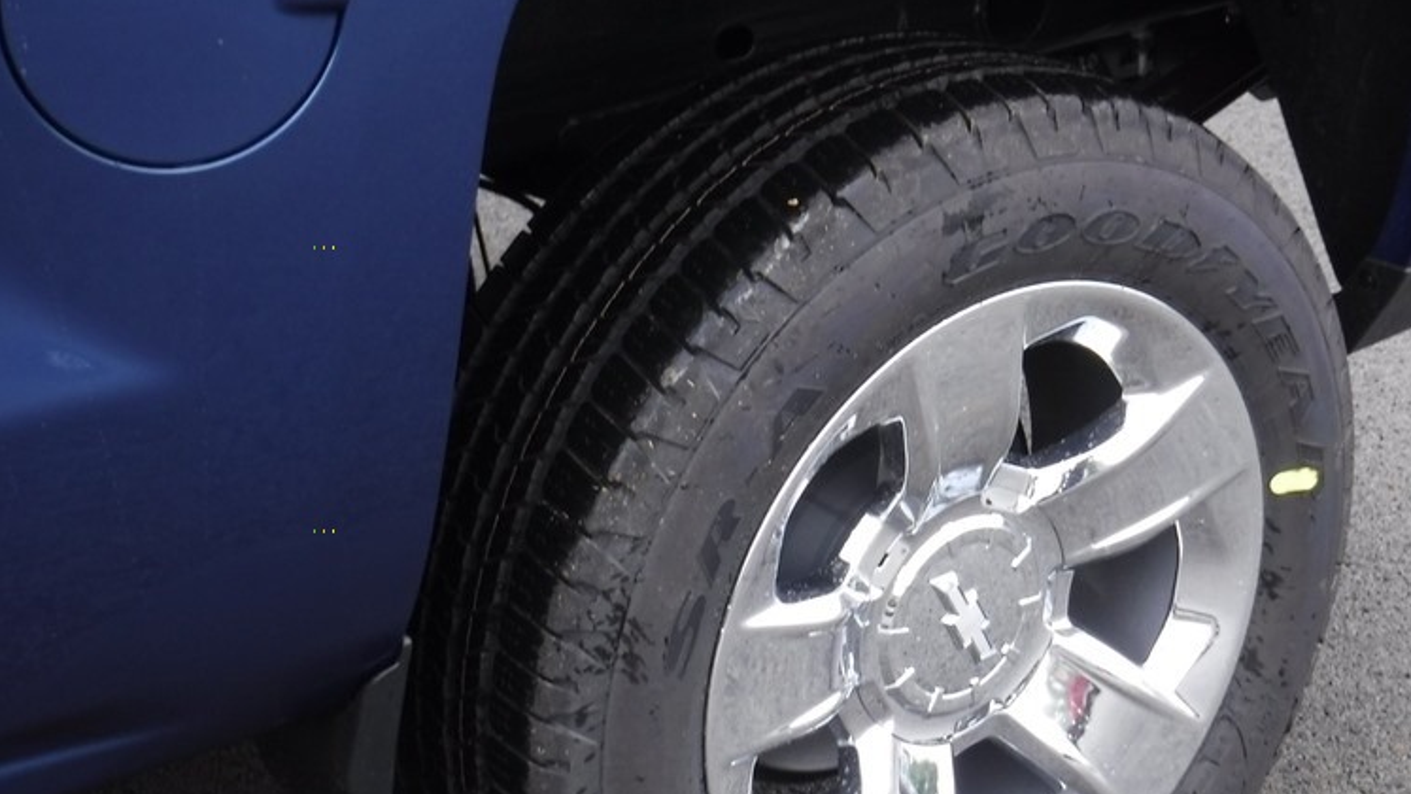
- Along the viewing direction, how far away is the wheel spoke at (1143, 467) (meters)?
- 2.26 m
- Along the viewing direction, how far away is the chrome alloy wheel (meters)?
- 2.24 m
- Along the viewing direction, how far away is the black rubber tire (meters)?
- 1.99 m
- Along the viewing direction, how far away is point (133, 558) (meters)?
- 1.80 m
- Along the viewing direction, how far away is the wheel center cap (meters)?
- 2.22 m
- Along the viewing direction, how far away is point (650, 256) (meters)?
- 2.03 m
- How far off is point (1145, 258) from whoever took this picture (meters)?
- 2.16 m
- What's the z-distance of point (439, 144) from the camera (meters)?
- 1.80 m
